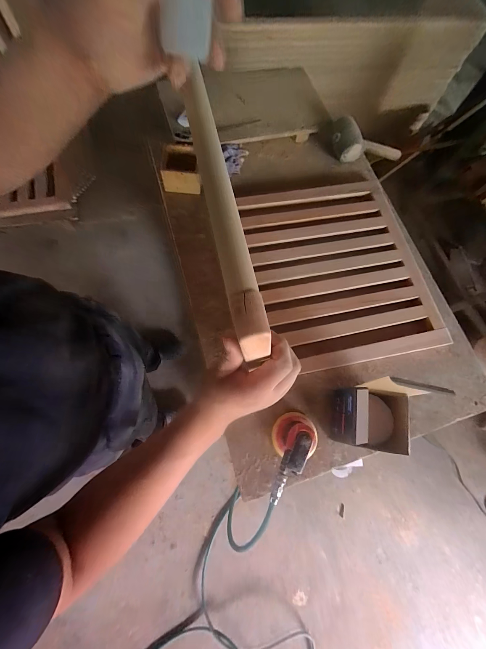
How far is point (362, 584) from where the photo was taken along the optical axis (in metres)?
1.18

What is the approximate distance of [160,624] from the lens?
1010mm

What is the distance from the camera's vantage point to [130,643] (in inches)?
38.91

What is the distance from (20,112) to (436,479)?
1.86 metres

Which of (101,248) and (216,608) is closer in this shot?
(216,608)

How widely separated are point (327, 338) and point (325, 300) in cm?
11.8

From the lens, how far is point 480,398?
0.73m

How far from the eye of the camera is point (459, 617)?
3.664 feet

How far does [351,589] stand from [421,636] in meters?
0.29

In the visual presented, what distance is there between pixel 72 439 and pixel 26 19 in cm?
38.0

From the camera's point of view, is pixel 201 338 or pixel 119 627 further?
pixel 119 627

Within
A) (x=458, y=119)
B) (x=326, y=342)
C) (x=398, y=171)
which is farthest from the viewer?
(x=398, y=171)

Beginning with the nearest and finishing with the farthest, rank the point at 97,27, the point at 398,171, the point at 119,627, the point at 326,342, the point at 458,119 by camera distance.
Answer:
the point at 97,27 < the point at 326,342 < the point at 119,627 < the point at 458,119 < the point at 398,171

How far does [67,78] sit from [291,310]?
2.065 ft

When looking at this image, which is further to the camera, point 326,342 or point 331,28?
point 331,28

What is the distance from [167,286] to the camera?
156.7 cm

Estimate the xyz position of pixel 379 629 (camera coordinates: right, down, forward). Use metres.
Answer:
(0.586, 1.312, 1.120)

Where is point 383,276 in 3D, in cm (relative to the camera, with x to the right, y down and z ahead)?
(43.9, -15.0, 81.2)

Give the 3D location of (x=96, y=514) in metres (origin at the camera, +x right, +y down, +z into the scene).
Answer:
(-0.159, 0.206, 0.282)

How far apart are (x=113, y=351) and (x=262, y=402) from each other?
0.27 m

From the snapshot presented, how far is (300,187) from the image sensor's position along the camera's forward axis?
0.87m

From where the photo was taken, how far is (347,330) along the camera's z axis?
0.75 meters

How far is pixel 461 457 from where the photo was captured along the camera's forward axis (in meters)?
1.34
